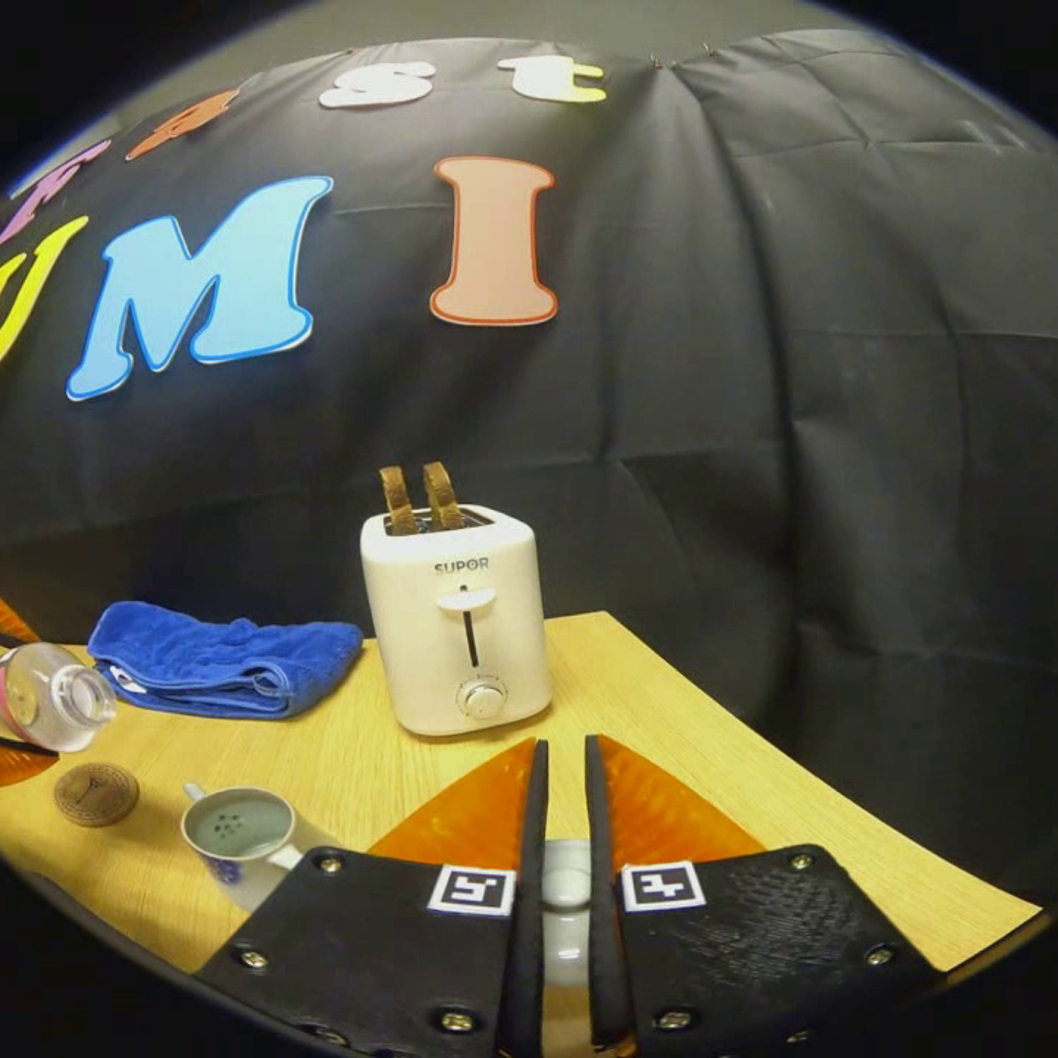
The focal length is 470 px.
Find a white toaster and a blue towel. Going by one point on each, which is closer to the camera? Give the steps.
White toaster: pixel (450, 578), depth ≈ 29.8 cm
Blue towel: pixel (188, 666), depth ≈ 35.0 cm
Depths: 29.8 < 35.0
Answer: white toaster
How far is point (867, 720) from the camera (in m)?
0.40
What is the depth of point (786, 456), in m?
0.48
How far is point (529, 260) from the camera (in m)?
0.51
